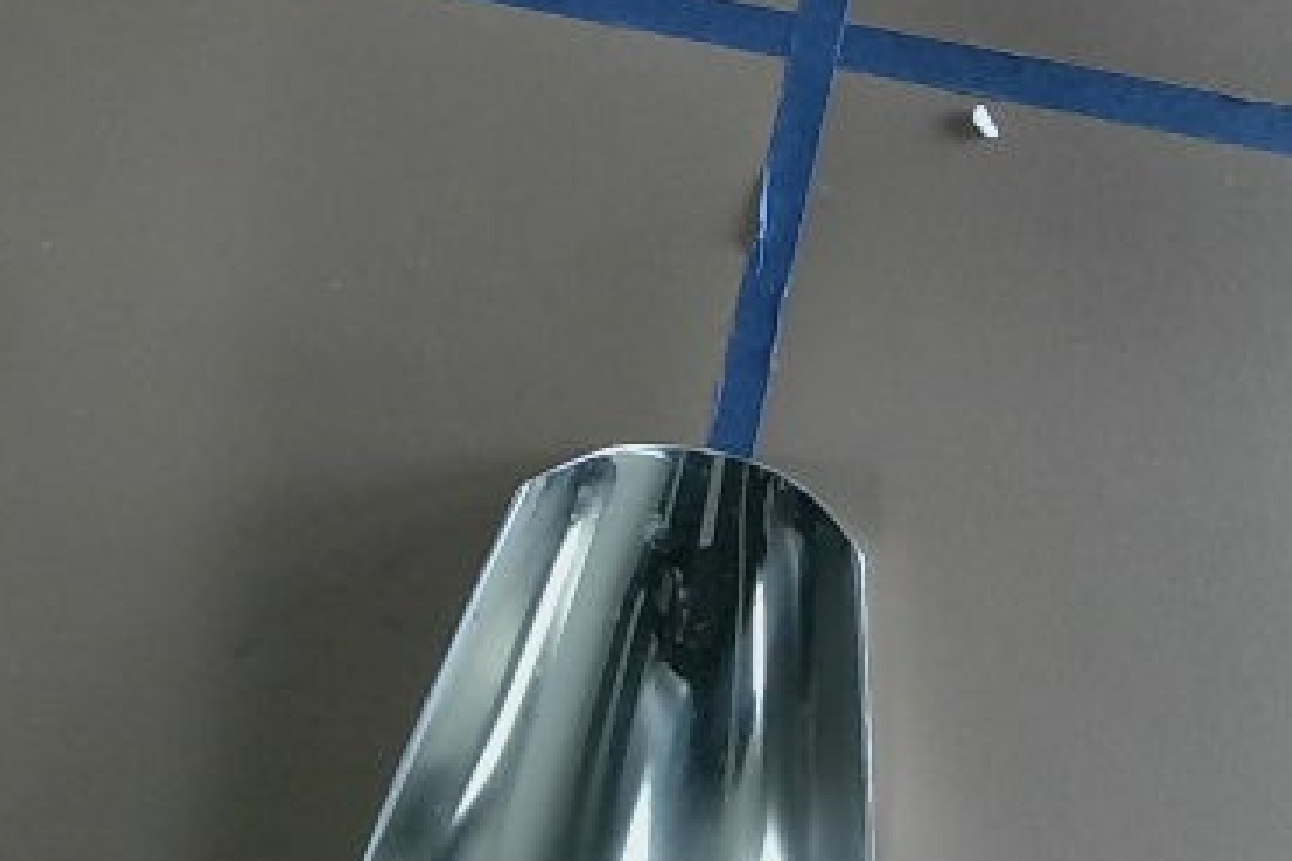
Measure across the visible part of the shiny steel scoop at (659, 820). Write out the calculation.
Physical span ≈ 9.3 cm
Edges: (379, 820), (866, 820)
Span in pixels = 866 − 379 = 487 px
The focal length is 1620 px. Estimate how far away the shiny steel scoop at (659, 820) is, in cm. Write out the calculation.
Distance from the camera = focal length × physical span ÷ span in pixels = 1620 × 9.3 ÷ 487 = 30.9 cm
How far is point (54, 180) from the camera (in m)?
0.347
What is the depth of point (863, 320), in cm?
33.9
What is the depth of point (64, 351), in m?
0.345
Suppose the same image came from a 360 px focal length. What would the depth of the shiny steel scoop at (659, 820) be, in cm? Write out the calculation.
Distance from the camera = focal length × physical span ÷ span in pixels = 360 × 9.3 ÷ 487 = 6.9 cm
